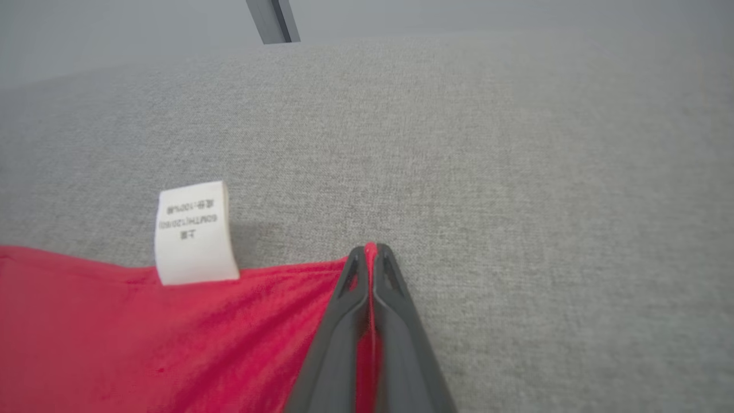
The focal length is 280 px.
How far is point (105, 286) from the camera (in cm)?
10.2
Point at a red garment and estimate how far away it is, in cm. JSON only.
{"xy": [121, 343], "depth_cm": 8.7}
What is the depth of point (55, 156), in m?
0.160
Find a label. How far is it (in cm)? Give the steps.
Location: (195, 257)
Edge pixels: (185, 186), (199, 281)
Size in pixels = sqrt((199 - 185)^2 + (281 - 186)^2) = 96 px
Actual size: about 3.1 cm
Depth = focal length * actual size / size in pixels = 280 * 3.1 / 96 = 9.0 cm
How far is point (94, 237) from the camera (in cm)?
11.5
